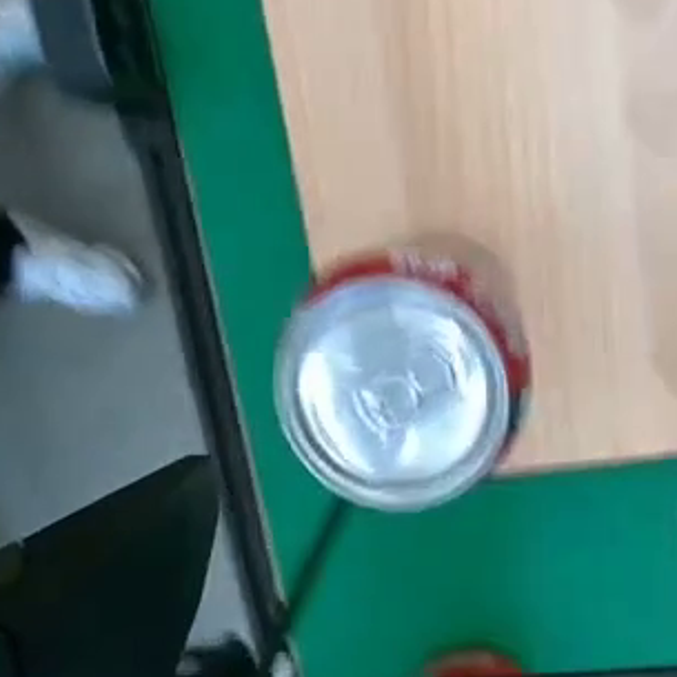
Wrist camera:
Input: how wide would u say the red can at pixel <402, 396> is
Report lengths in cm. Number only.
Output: 5.8
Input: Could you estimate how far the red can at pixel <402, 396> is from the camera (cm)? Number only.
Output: 16.9
